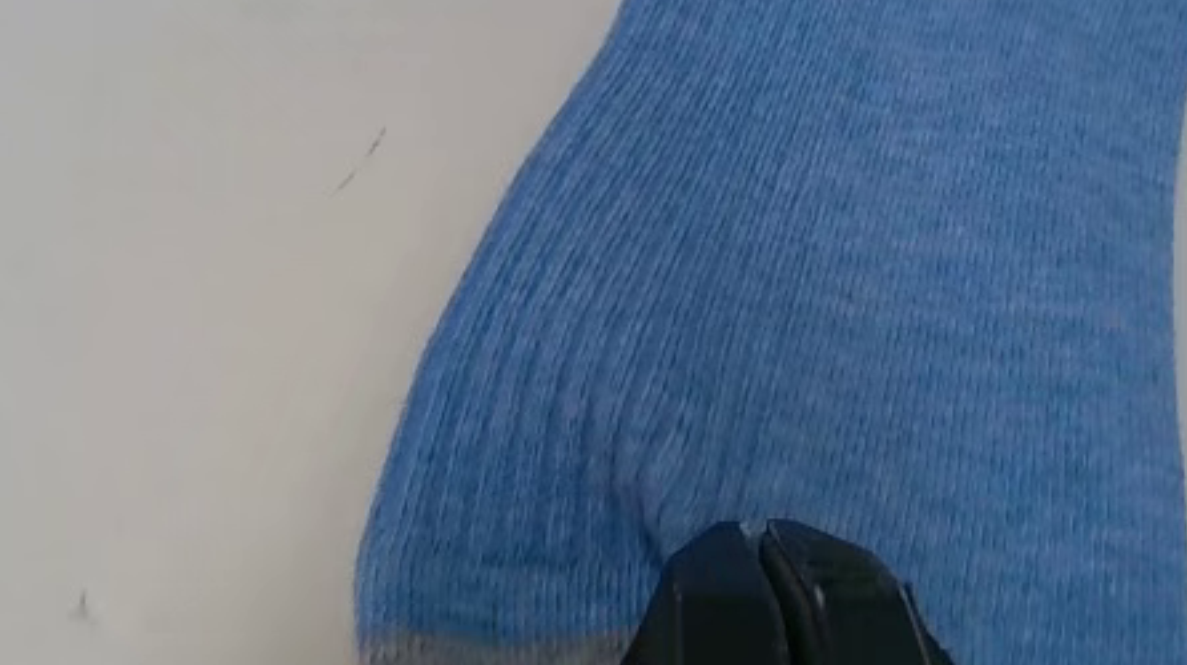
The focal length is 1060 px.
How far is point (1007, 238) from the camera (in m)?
0.115
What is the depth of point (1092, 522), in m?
0.099
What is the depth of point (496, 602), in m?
0.093
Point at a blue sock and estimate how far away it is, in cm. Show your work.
Pixel: (826, 262)
Edges: (413, 393), (1178, 445)
Size in pixels = sqrt((1178 - 413)**2 + (445 - 393)**2) = 767 px
Real size ~ 7.7 cm
Distance = focal length * real size / size in pixels = 1060 * 7.7 / 767 = 10.6 cm
